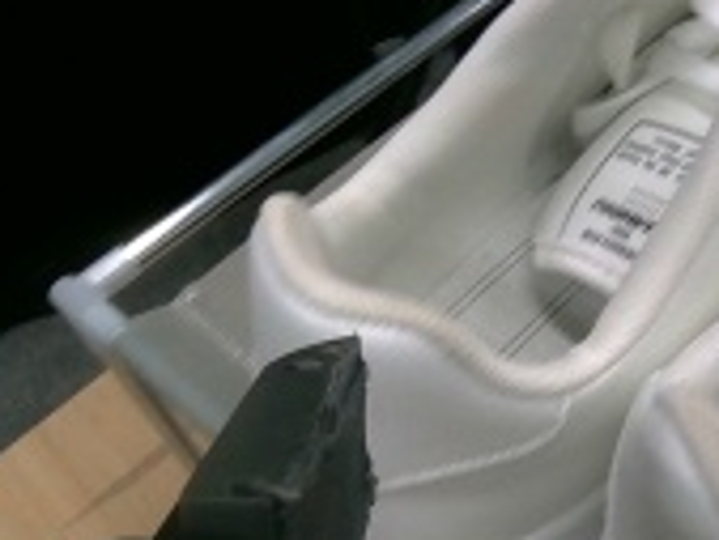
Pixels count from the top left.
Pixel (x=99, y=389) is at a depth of 554 mm.
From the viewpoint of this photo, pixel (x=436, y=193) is 217 mm away.
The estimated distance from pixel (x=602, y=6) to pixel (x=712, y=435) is 122 mm.
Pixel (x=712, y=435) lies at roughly 116 mm from the camera.
